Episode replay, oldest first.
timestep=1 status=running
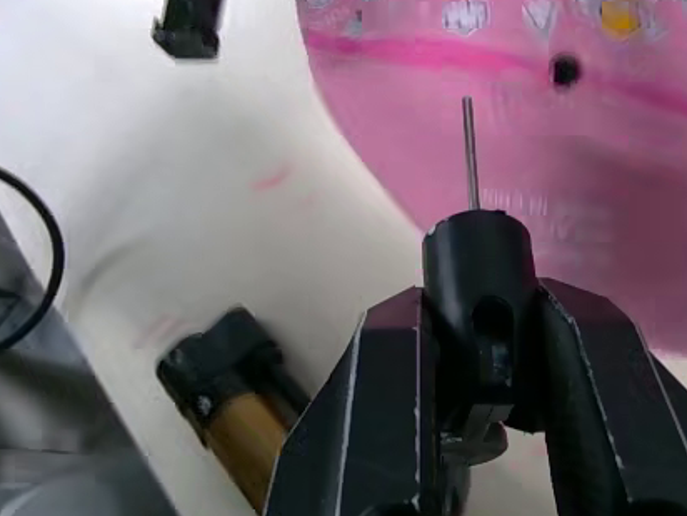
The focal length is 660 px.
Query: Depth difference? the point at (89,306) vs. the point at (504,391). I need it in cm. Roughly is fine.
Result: The point at (89,306) is farther by 25 centimetres.
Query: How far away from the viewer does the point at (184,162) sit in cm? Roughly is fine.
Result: The camera is 33 centimetres from the point at (184,162).
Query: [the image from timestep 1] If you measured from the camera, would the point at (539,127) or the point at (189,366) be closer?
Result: Going with the point at (539,127).
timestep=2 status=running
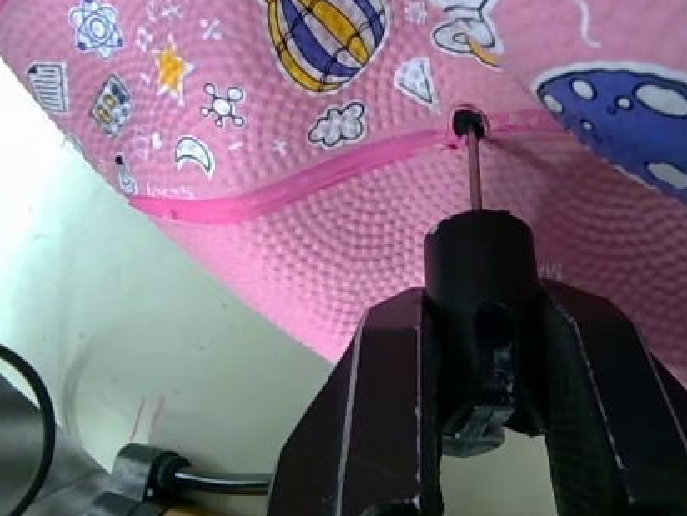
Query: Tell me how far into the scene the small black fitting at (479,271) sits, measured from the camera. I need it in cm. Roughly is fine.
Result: The camera is 9 centimetres from the small black fitting at (479,271).
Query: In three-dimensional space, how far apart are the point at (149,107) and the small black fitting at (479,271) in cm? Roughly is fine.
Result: Looks like 7 centimetres.
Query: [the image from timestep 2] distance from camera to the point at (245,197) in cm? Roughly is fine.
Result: Roughly 12 centimetres from the viewpoint.
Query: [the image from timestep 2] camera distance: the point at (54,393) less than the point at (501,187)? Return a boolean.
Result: False
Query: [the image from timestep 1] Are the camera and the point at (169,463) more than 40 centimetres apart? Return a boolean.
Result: False
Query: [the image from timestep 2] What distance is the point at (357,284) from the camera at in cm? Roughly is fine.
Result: 12 centimetres or so.
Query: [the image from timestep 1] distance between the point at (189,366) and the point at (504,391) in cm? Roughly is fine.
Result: roughly 21 centimetres
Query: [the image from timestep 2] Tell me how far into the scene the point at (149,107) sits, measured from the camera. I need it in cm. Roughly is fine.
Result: About 13 centimetres.
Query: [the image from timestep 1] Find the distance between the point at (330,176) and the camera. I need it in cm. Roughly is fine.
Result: Somewhere near 28 centimetres.
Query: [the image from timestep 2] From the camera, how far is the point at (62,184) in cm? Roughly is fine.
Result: The point at (62,184) sits about 31 centimetres away.
